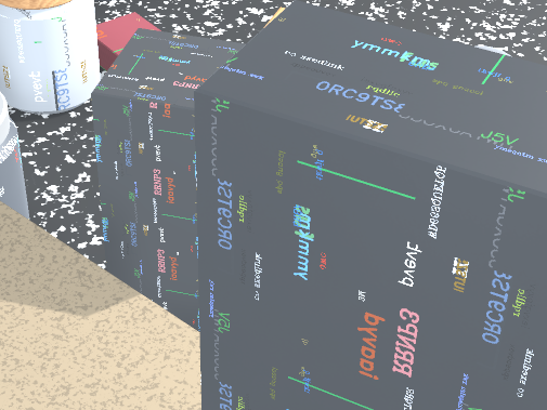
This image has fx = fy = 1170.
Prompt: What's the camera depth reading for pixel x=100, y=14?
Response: I'd estimate 36.7 inches.

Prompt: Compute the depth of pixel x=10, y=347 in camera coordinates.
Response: 20.3 inches, roughly.

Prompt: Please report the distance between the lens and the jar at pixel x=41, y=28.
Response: Approximately 30.2 inches.

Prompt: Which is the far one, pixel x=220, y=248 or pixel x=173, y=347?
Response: It would be pixel x=173, y=347.

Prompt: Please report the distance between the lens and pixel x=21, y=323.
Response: 20.8 inches, roughly.

